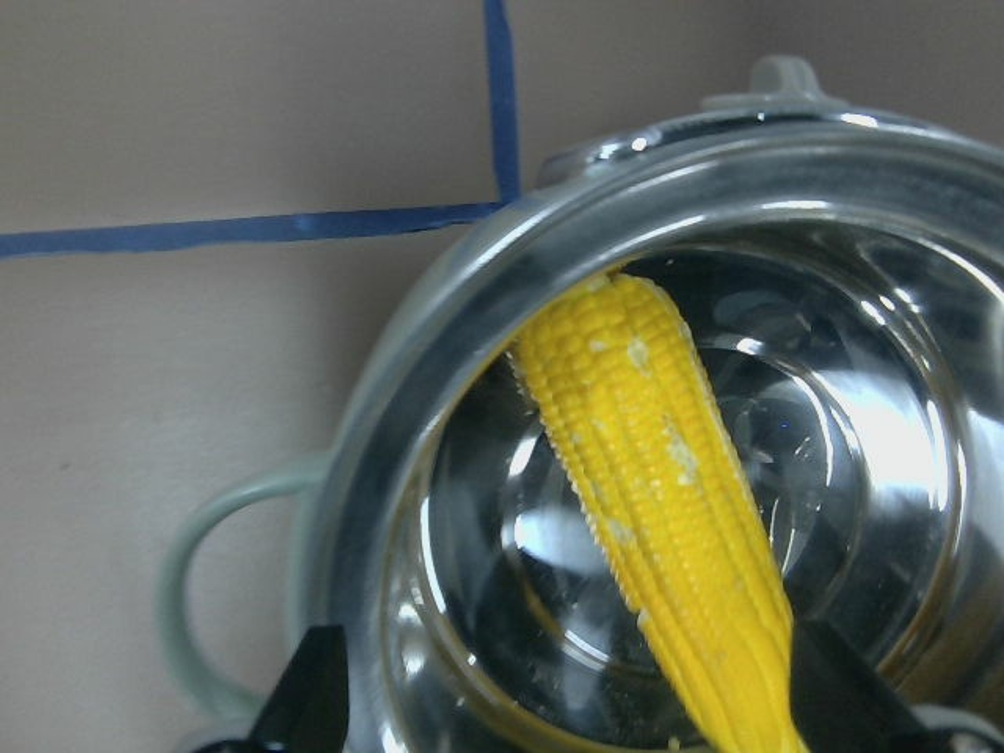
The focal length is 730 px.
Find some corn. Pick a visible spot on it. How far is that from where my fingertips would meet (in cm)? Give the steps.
Where the fingertips would meet: pixel (562, 640), depth ≈ 16.0 cm
Corn: pixel (612, 372), depth ≈ 22.1 cm
Ahead = object depth − fingertip depth = 22.1 − 16.0 = 6.1 cm
Right of the fingertips ≈ 2.0 cm
Down from the fingertips ≈ -6.0 cm
Total distance = √(ahead² + right² + down²) = √(6.1² + 2.0² + (-6.0)²) = 8.8 cm
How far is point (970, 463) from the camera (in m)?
0.27
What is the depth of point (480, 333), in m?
0.18
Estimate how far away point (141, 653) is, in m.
0.33
